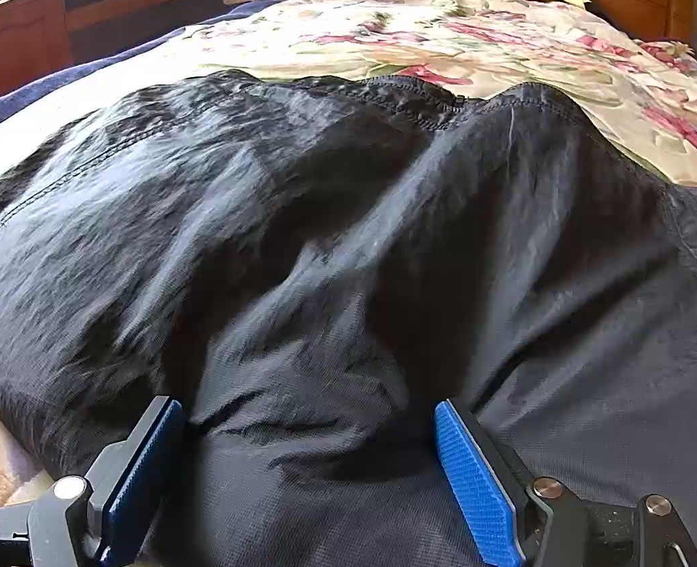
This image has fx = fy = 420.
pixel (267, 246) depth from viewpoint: 14.1 cm
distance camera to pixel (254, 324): 12.3 cm
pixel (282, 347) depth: 11.8 cm
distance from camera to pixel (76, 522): 5.6 cm
